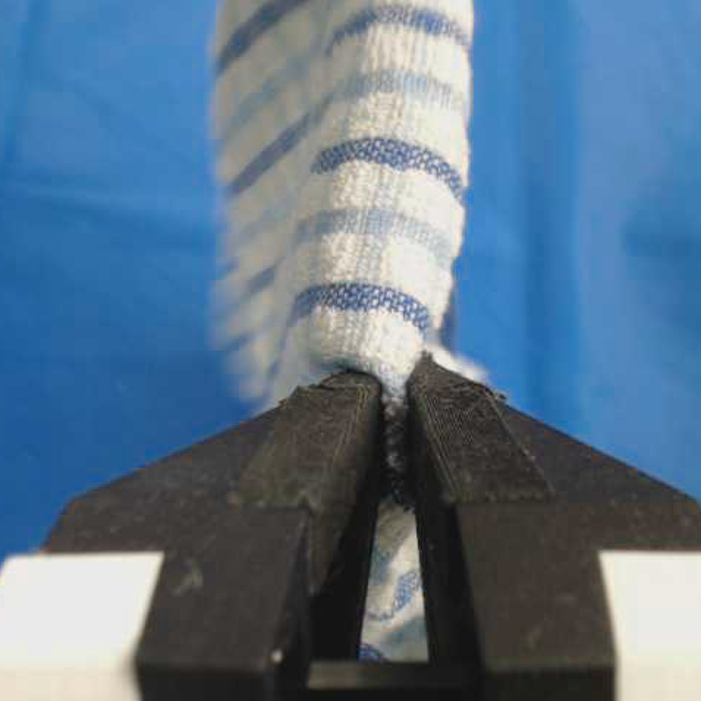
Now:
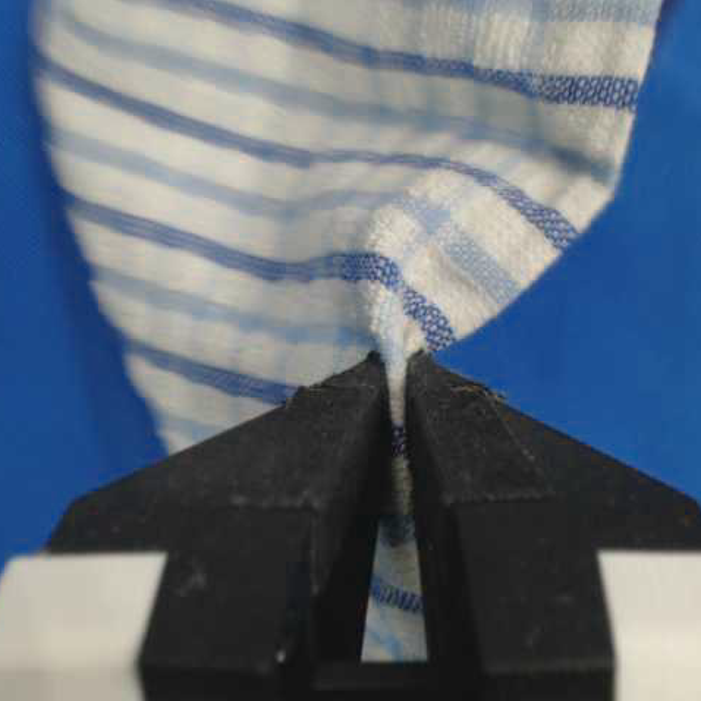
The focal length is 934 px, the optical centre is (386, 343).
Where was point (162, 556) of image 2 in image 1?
on the gripper
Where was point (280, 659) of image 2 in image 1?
on the gripper
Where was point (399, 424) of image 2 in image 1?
moved
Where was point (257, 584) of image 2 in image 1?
on the gripper
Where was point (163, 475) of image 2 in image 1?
on the gripper
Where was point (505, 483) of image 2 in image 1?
on the gripper
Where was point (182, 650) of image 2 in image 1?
on the gripper
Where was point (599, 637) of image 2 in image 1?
on the gripper
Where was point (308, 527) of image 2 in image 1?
on the gripper
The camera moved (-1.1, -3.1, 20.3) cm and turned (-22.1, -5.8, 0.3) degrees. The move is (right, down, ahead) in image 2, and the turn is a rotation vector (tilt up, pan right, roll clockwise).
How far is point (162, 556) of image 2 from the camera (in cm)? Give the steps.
In image 1: it moves with the camera, so can't triangulate
Estimated depth ≈ 8.0 cm
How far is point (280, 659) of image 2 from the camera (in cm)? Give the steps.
In image 1: it moves with the camera, so can't triangulate
Estimated depth ≈ 7.0 cm
